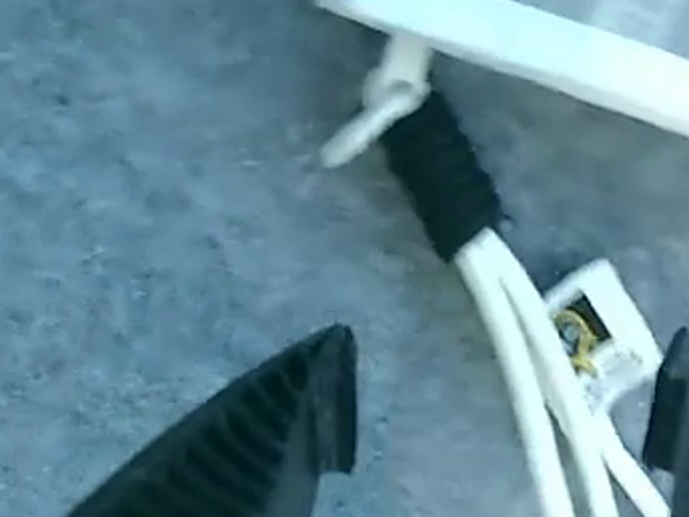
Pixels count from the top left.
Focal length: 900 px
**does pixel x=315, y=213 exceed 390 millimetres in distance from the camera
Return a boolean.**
false

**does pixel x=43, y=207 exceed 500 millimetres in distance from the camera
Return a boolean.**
false

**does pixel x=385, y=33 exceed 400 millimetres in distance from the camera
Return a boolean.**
false

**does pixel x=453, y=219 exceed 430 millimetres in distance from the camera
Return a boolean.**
false

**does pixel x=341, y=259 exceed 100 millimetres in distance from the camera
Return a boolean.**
true

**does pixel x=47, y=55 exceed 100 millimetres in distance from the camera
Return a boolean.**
true

